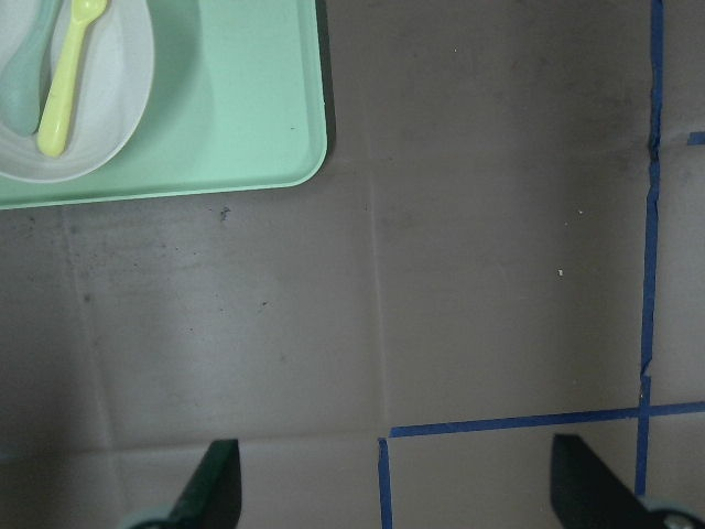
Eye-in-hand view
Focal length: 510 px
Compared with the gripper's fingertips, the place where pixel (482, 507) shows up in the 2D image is lower.
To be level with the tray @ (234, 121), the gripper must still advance 10.3 inches.
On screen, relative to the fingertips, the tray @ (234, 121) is higher.
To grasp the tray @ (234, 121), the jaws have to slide left.
